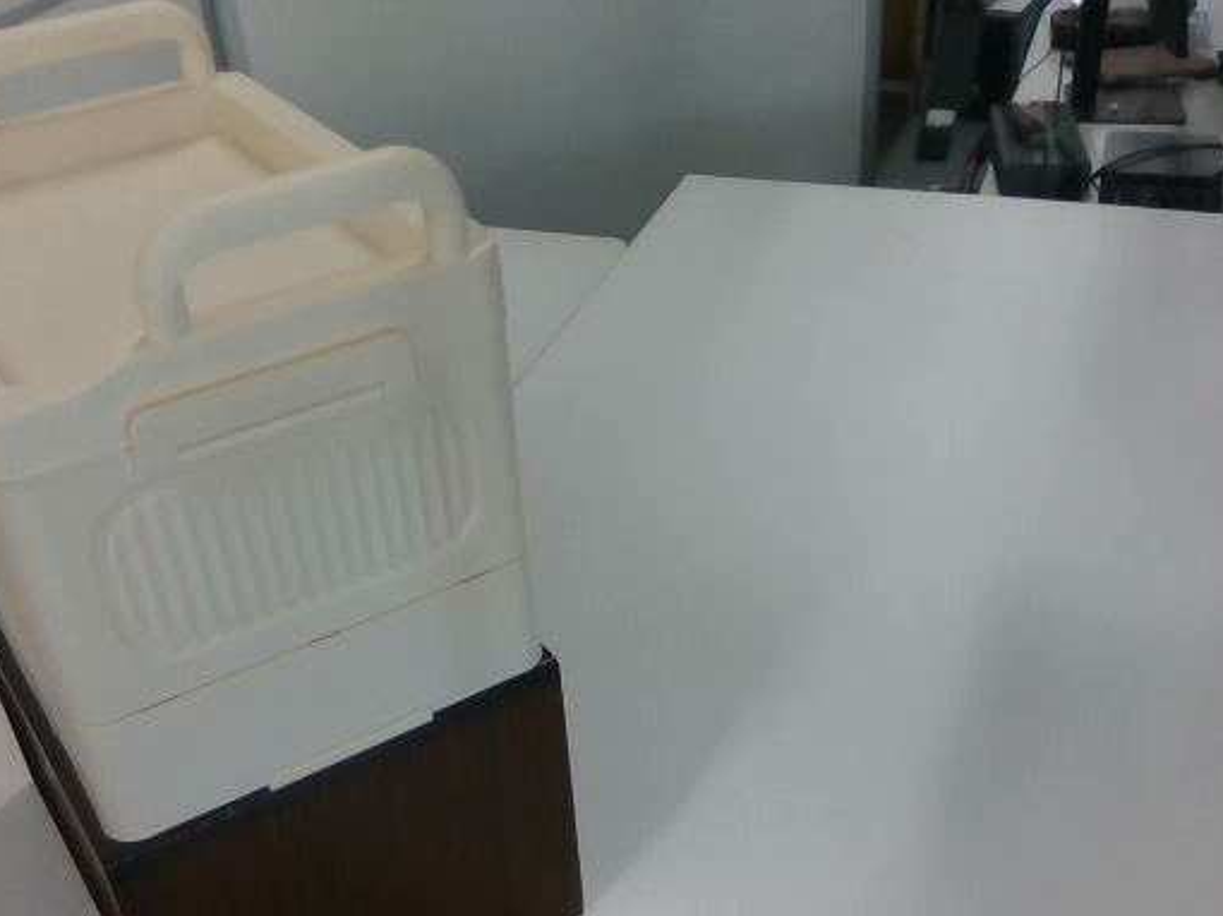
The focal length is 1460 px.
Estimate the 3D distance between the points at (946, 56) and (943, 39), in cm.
1.0
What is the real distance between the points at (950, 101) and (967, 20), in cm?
4.9
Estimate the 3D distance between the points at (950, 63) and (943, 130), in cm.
5.0
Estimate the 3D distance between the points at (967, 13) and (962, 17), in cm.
0.4
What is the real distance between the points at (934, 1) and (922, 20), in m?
0.01
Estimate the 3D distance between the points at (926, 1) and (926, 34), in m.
0.02
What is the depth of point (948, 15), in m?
0.89
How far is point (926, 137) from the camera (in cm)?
94.7
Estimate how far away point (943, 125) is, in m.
0.94
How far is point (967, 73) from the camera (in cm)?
90.4
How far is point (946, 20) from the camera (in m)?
0.89
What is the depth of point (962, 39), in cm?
89.5
